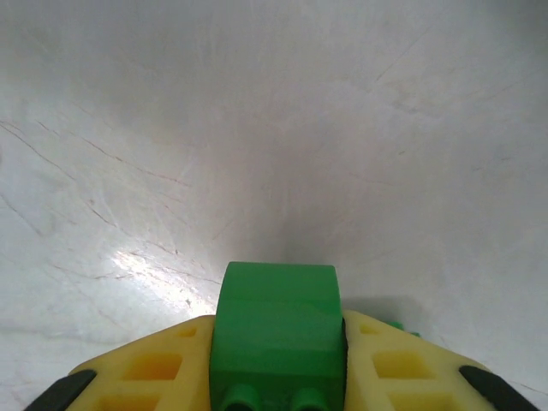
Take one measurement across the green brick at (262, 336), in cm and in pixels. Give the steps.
Physical size ≈ 3.0 cm
Edges: (213, 336), (344, 336)
Size in the image = 344 − 213 = 131 px
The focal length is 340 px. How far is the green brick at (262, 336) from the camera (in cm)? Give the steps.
Depth = focal length × physical size / size in the image = 340 × 3.0 / 131 = 7.8 cm
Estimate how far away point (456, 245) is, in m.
0.118
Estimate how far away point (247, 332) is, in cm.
8.1
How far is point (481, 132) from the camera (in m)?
0.112
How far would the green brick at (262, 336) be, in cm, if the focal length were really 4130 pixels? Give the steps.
Depth = focal length × physical size / size in the image = 4130 × 3.0 / 131 = 94.6 cm
